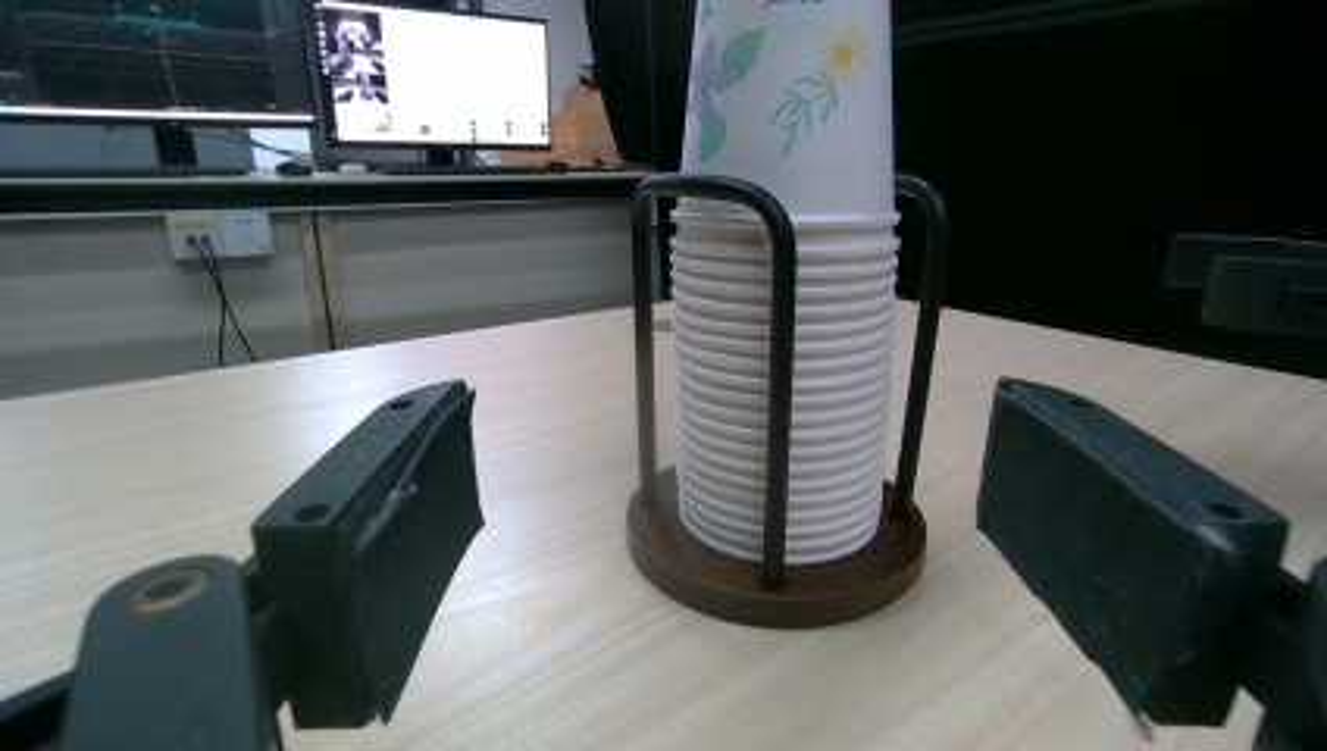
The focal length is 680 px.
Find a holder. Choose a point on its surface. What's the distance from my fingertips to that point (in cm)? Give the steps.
Where the fingertips would meet: at (722, 421), depth ≈ 11.4 cm
Holder: at (827, 592), depth ≈ 20.3 cm
Ahead = object depth - fingertip depth = 20.3 - 11.4 = 8.9 cm
Right of the fingertips ≈ 3.9 cm
Down from the fingertips ≈ 5.8 cm
Distance = sqrt(ahead^2 + right^2 + down^2) = sqrt(8.9^2 + 3.9^2 + 5.8^2) = 11.3 cm
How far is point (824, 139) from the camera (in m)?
0.183
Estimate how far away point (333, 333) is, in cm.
150.8
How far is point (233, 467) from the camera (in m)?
0.305
